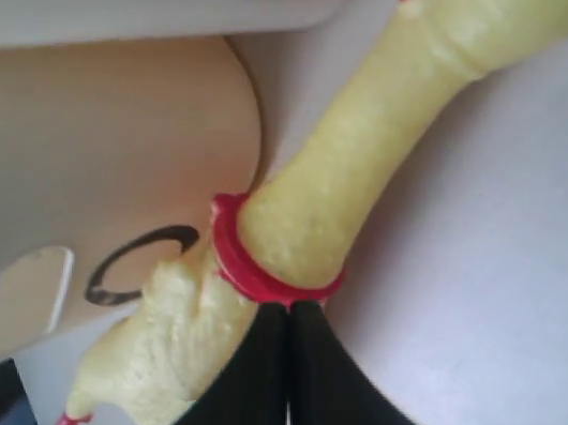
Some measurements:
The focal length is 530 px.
### Please report the distance between the lens and point (554, 385). Give it in m. Digits only.
0.169

### Please report the distance between the lens and point (222, 87). Give it in m. Digits only.
0.225

### Please report the distance between the lens and point (173, 227). Give it in m. Digits only.
0.236

### Please report the distance between the lens and point (235, 188). Give it in m. Digits only.
0.246

### Please report the distance between the lens and point (380, 12). Give it in m. Digits only.
0.182

### Please report the distance between the lens and point (268, 44). Give it in m. Digits only.
0.227

